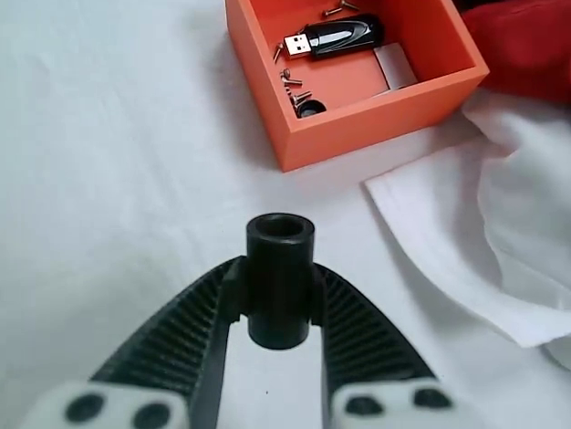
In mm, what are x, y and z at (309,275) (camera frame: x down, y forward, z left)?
(19, 131, -8)

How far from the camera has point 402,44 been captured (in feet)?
0.824

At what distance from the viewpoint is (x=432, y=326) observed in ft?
0.699

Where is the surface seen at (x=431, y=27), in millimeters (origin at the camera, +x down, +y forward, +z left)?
(-101, 222, -79)

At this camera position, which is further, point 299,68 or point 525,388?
point 299,68

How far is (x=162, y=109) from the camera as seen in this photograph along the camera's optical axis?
23.6cm

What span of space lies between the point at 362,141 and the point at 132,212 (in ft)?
0.425

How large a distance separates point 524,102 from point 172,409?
0.707ft

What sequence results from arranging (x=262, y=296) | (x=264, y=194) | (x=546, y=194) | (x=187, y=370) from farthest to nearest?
(x=264, y=194)
(x=546, y=194)
(x=262, y=296)
(x=187, y=370)

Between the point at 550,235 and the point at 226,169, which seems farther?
the point at 226,169

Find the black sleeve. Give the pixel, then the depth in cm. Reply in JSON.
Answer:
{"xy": [279, 310], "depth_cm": 13.1}

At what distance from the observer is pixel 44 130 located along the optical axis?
0.227 metres

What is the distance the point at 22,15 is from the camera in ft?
0.808

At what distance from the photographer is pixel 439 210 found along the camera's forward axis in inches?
9.04

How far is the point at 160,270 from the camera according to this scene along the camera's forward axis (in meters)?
0.211

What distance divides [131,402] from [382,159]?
19.5 centimetres

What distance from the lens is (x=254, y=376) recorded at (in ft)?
0.657

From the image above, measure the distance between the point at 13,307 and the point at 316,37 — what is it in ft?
0.702
